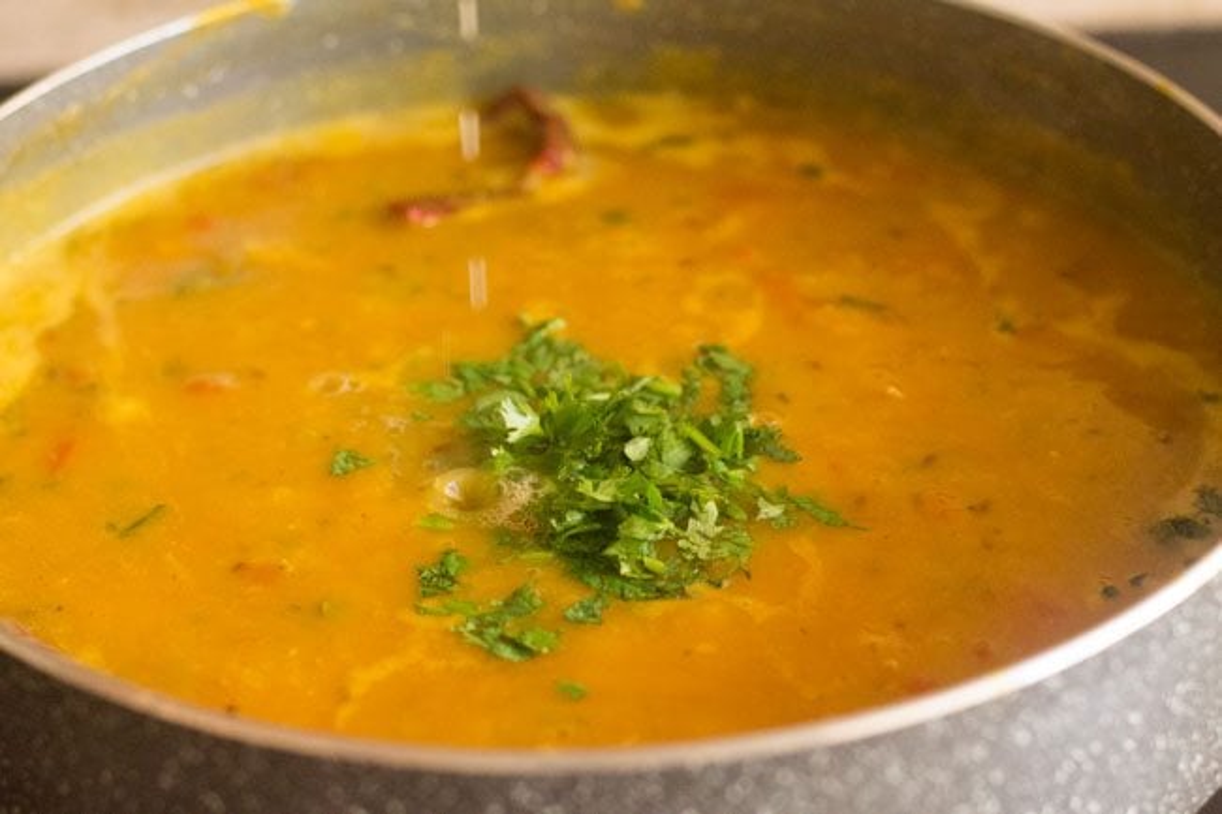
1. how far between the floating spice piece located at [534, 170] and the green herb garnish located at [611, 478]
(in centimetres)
12.5 cm
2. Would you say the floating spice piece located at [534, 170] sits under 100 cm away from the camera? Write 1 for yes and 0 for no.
1
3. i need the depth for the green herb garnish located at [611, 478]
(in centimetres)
42.2 cm
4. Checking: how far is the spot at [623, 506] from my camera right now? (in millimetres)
416 mm
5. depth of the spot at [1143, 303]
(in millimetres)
489 mm
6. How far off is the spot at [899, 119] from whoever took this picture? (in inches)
21.6 in
